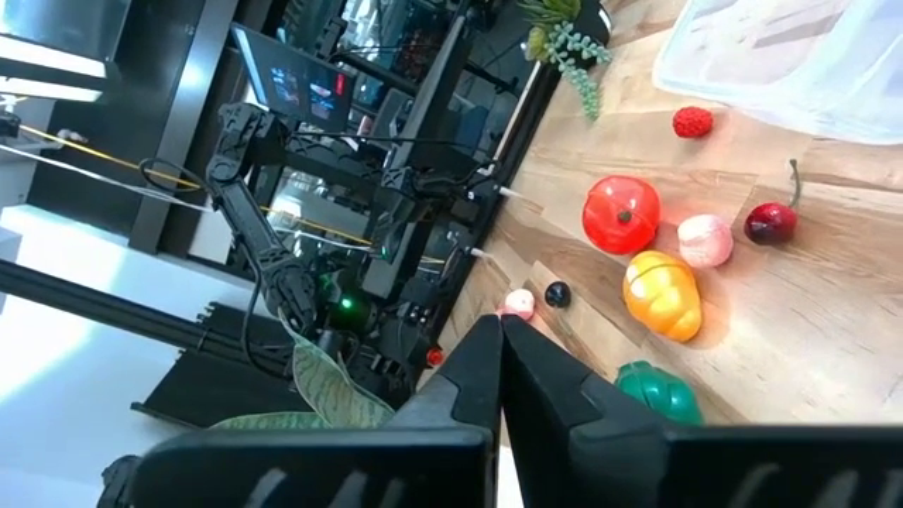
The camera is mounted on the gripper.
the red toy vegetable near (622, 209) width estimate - 5.5 cm.
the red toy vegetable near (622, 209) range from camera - 33.7 cm.
